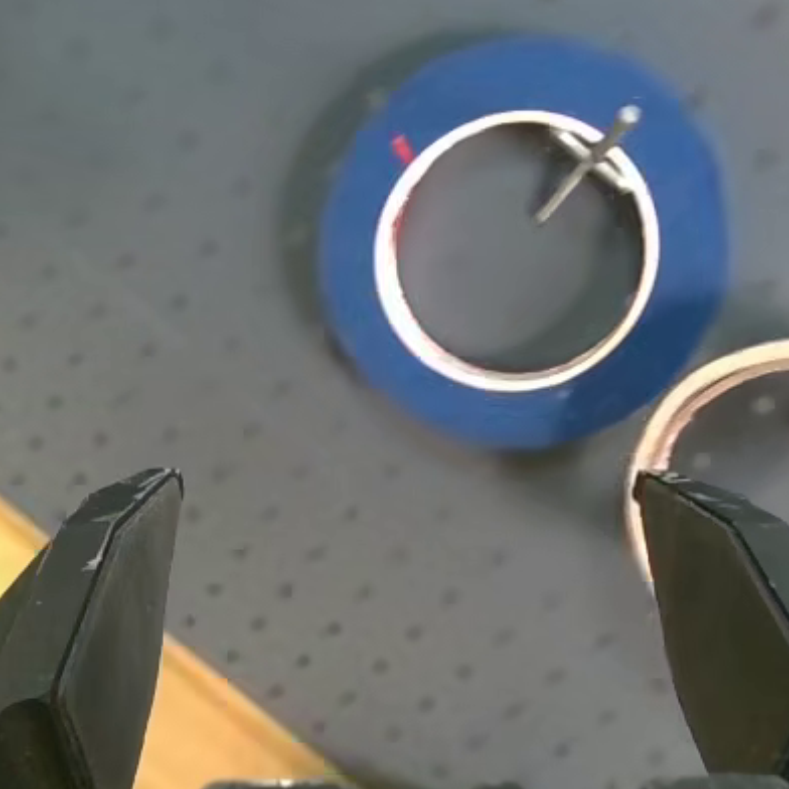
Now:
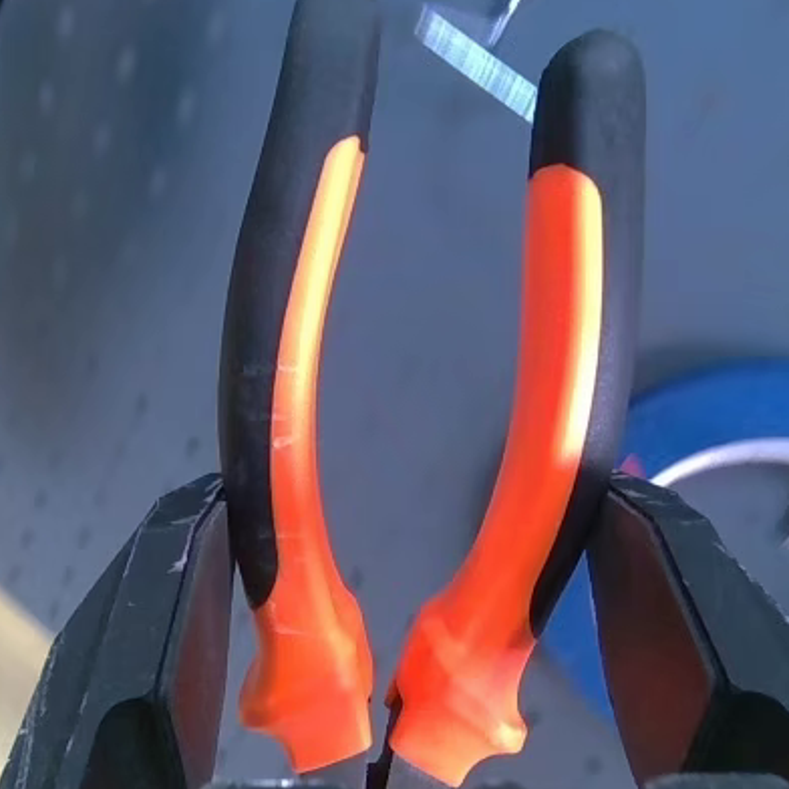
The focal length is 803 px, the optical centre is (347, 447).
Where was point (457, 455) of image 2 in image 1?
[266, 170]
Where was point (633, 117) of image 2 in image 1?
out of view
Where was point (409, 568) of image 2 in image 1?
[227, 292]
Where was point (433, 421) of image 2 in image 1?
[244, 137]
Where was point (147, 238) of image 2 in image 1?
out of view
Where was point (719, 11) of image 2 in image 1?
out of view
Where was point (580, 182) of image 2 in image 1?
out of view
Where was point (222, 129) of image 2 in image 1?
out of view
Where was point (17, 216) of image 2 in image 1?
out of view
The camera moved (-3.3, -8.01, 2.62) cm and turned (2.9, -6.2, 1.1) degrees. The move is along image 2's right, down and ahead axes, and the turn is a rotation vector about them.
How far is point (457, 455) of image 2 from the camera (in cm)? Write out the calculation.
Match in image 1: (266, 170)
Lens distortion: small
Corrected for the turn = (266, 170) rotated by (-2.9, 6.2, -1.1) degrees = (349, 217)
Parallax in y = 217 - 455 = -238 px
Pixels from centre = 217 - 447 = -230 px
Depth = (focal length · move down - pixels from centre · move ahead) / parallax = (803 · (-8.01) - (-230) · 2.62) / (-238) = (-6432.03 - (-602.6)) / (-238) = -5829.43 / (-238) = 24.5 cm
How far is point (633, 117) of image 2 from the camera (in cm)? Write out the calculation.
Match in image 1: out of view, so can't triangulate
Estimated depth ≈ 11.3 cm
